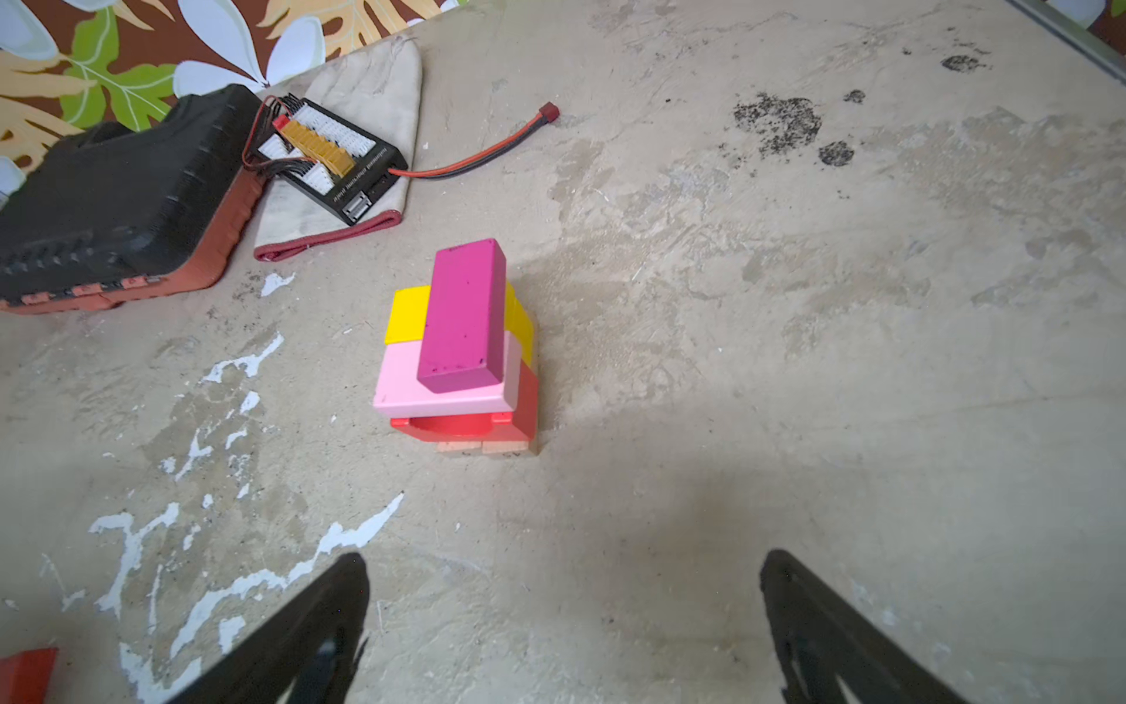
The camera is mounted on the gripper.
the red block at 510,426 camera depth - 7 inches.
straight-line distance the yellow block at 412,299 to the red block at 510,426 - 3 inches.
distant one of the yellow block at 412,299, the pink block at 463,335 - The yellow block.
